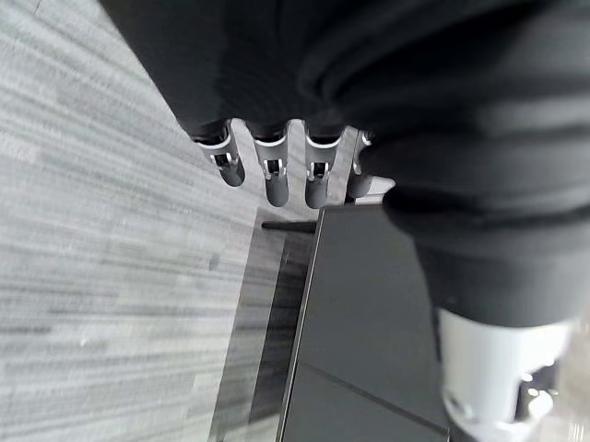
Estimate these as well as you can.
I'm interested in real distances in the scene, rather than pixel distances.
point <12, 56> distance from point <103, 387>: 62cm
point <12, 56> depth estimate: 45cm
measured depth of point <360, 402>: 55cm
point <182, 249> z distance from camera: 70cm
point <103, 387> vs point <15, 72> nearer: point <15, 72>
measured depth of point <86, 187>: 54cm
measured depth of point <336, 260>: 64cm
